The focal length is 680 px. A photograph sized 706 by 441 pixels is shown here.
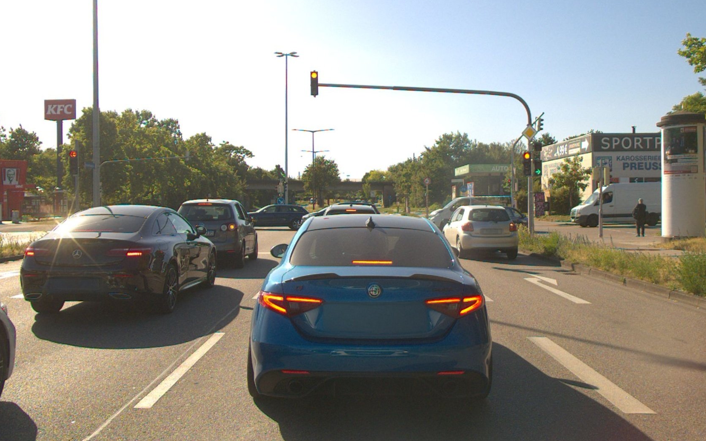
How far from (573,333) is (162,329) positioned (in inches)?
196

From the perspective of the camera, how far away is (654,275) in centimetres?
1301

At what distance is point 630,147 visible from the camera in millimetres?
54609

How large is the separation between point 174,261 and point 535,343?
519 cm

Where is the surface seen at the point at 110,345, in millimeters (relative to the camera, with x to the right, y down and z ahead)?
(-2658, 1306, 7579)

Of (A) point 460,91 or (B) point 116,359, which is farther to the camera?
(A) point 460,91

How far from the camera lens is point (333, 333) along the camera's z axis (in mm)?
4566

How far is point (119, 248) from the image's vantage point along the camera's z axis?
8552mm

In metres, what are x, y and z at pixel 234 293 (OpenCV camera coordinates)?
(-2.01, 1.18, 11.65)

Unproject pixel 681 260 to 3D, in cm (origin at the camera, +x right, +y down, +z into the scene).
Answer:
(564, 66, 1154)

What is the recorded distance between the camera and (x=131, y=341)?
764 centimetres

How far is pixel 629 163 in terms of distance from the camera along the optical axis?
5497 cm

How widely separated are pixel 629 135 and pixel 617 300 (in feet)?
157

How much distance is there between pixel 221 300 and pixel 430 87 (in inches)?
614

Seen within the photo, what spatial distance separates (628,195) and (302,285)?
134ft

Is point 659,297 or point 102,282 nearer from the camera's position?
point 102,282

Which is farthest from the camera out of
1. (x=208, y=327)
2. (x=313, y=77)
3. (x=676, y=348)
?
(x=313, y=77)

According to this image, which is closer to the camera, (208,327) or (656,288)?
(208,327)

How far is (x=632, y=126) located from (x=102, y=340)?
63618 millimetres

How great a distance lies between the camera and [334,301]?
180 inches

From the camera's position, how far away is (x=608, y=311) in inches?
398

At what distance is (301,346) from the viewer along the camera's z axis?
14.9 ft

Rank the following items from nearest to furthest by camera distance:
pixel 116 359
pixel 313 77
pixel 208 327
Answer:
pixel 116 359, pixel 208 327, pixel 313 77
